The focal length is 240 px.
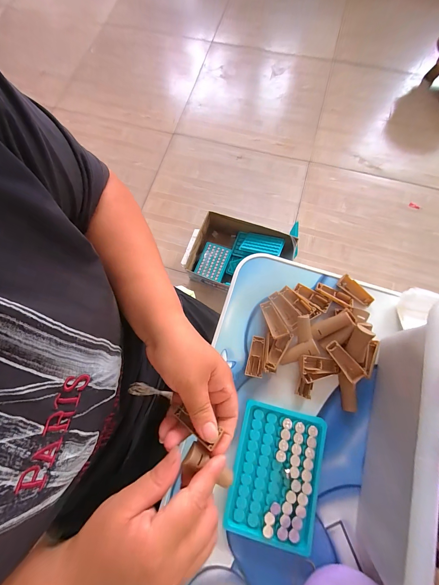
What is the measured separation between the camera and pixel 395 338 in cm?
31.3

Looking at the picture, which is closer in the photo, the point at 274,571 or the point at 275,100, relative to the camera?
the point at 274,571

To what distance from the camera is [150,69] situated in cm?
105.8

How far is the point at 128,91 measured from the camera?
3.439 feet

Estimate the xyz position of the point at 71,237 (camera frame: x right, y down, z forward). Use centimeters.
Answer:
(-12.1, -4.6, 19.3)

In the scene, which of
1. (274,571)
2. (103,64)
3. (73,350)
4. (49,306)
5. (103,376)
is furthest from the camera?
(103,64)

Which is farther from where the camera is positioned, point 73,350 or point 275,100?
point 275,100

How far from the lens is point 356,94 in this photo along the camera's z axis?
1.12 m

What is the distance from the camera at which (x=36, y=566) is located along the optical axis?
7.70 inches

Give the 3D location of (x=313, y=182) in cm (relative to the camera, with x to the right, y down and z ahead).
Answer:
(37.4, -44.4, 97.6)

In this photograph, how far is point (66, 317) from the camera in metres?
0.19

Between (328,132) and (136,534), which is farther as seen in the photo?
(328,132)

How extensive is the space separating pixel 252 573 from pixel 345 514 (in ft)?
0.39

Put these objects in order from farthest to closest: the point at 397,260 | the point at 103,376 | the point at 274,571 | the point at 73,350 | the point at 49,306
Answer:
the point at 397,260
the point at 274,571
the point at 103,376
the point at 73,350
the point at 49,306

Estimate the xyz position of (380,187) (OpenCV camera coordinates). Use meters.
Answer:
(0.646, -0.428, 0.991)

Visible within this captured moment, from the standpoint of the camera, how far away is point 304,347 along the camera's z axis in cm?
31.3

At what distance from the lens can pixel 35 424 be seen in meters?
0.18

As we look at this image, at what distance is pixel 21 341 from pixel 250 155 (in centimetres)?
109.5

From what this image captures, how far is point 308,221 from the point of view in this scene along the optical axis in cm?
95.1

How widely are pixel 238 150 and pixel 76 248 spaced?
1.02 metres

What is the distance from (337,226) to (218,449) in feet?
3.07

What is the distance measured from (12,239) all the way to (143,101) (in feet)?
4.07

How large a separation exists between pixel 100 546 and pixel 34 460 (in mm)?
79
